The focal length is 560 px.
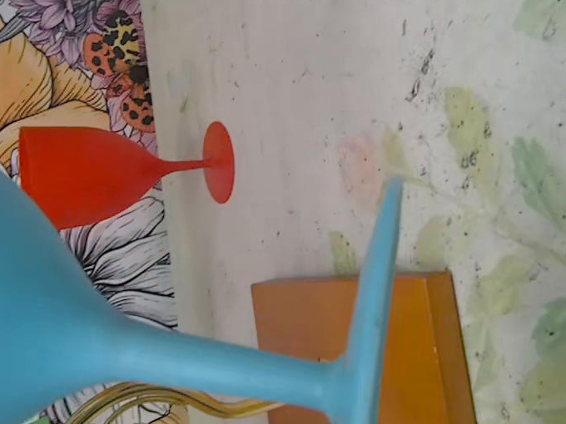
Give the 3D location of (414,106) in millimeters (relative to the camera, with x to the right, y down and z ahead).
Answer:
(72, -55, 300)

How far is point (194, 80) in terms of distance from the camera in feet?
1.94

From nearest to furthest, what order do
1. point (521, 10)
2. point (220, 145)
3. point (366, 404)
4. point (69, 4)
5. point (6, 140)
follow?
point (366, 404) < point (521, 10) < point (220, 145) < point (6, 140) < point (69, 4)

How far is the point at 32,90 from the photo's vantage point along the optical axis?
69.3cm

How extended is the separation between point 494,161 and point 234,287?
0.34m

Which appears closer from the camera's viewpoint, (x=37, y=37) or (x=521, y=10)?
(x=521, y=10)

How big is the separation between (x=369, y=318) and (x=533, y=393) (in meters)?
0.20

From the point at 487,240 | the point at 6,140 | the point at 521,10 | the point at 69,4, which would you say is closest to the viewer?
the point at 521,10

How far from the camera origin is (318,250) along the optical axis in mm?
405

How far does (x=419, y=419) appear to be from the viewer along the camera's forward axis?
0.965ft

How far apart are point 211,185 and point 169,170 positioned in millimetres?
56

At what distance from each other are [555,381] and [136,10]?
0.69 metres

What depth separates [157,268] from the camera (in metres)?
0.74

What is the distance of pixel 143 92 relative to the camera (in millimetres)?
753

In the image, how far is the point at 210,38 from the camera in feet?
1.79

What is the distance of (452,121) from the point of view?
0.906 ft

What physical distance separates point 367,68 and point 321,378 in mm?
270

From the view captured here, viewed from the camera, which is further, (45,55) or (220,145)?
(45,55)

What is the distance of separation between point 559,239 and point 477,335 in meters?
0.07

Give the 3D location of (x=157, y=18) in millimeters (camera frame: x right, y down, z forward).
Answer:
(-147, -219, 675)

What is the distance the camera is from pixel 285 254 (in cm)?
45.1

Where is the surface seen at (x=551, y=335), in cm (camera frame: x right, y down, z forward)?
(11.8, 5.0, 24.0)

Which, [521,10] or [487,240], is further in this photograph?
[487,240]
